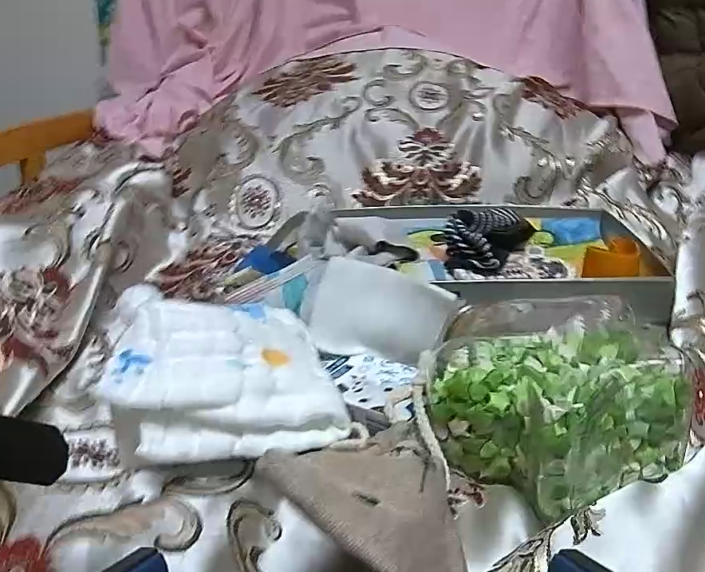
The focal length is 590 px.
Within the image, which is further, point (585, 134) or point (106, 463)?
point (585, 134)

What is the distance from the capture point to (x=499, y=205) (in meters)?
0.643

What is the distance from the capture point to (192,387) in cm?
26.3

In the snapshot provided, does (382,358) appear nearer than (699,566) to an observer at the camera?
No

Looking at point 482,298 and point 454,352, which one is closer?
point 454,352

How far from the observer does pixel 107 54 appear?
4.236 feet

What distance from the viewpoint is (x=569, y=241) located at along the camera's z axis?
0.604 metres

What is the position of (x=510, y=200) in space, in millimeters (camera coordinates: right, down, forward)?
(192, -111, 710)

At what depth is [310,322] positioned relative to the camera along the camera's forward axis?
1.211 feet

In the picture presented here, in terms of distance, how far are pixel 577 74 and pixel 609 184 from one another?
0.375 metres

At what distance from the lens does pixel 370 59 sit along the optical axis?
874 mm

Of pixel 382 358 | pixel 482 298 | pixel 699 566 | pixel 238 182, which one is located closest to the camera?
pixel 699 566

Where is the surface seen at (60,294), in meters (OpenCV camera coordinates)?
(-0.236, -0.002, 0.442)

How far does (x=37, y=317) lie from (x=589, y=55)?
32.48 inches

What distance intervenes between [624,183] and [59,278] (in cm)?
62.3

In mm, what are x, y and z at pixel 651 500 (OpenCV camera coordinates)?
(133, 89, 224)

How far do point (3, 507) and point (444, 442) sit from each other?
0.752 feet

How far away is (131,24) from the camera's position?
1178 millimetres

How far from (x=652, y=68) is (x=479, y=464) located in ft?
2.451

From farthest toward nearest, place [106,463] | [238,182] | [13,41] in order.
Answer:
[13,41] > [238,182] > [106,463]

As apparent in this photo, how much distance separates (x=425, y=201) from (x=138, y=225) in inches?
13.45

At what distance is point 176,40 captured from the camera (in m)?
1.196

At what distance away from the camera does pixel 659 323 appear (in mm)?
408
